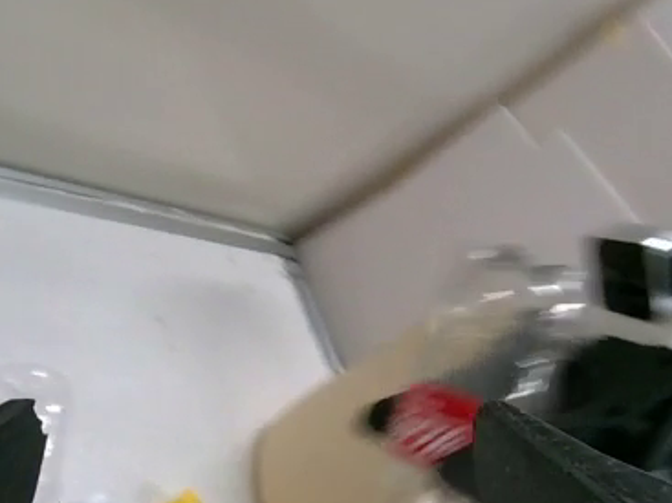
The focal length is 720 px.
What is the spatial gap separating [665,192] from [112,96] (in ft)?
2.013

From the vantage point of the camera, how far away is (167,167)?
80.1cm

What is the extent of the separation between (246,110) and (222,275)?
7.59 inches

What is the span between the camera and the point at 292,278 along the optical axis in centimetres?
96.5

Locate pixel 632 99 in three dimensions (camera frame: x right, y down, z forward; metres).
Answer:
(0.347, -0.176, 0.892)

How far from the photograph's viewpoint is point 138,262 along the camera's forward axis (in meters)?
0.738

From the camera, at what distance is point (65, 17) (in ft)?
1.908

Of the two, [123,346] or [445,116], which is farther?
[445,116]

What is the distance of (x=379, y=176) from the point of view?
1.022m

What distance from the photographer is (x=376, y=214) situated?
101.9 cm

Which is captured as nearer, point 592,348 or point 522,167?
point 592,348

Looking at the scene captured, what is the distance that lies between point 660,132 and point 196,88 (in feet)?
1.743

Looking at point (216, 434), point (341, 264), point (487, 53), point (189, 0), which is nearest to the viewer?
point (189, 0)

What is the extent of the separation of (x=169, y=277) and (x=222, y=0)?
11.22 inches

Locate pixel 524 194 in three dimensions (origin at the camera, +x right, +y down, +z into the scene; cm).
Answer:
(23.4, -6.8, 92.6)

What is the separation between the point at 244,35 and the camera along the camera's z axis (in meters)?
0.685

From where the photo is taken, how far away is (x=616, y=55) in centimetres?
91.4

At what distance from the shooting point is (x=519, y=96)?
963 mm

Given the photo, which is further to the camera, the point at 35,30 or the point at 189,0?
the point at 189,0

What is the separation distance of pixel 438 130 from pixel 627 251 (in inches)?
25.54

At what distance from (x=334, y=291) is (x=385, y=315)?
0.289ft

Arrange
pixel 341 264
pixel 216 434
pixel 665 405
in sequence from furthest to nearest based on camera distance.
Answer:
1. pixel 341 264
2. pixel 216 434
3. pixel 665 405

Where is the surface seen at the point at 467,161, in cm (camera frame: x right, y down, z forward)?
(17.1, -11.5, 97.2)
